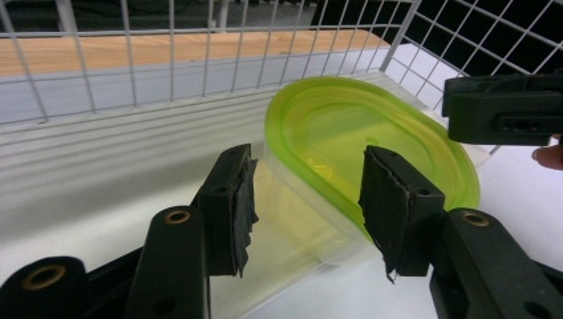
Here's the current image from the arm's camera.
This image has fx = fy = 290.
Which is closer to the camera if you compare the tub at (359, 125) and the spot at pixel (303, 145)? spot at pixel (303, 145)
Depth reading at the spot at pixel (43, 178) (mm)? 148
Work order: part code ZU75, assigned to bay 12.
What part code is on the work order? ZU75
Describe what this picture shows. Black gripper fingers are around a clear plastic container with a lime-green lid, which sits on a white surface beside a white wire grid.
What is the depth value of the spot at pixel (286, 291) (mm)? 156
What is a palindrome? A palindrome is a word or phrase that reads the same forwards and backwards, such as "level".
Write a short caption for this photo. A gripper reaches around a green-lidded plastic container near a wire grid.
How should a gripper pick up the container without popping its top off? Grip it gently by the sides of its body rather than by the lid, and keep it level.
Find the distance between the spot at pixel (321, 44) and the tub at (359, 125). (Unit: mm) 308
